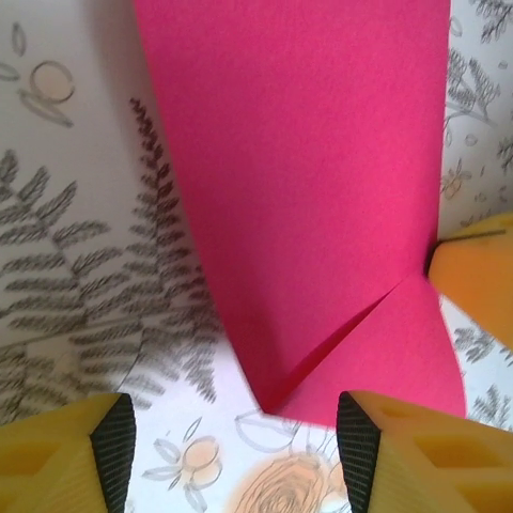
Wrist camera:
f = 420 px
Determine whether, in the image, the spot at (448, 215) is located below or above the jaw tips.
In the image, the spot at (448, 215) is above the jaw tips.

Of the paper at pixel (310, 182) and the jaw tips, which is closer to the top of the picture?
The paper at pixel (310, 182) is nearer the top of the picture than the jaw tips.

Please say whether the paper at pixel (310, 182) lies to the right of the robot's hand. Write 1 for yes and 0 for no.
1

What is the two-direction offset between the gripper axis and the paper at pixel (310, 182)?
You'd move 0.02 m right and 0.04 m up.

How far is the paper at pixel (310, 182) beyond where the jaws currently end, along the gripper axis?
0.04 m from the fingertips.

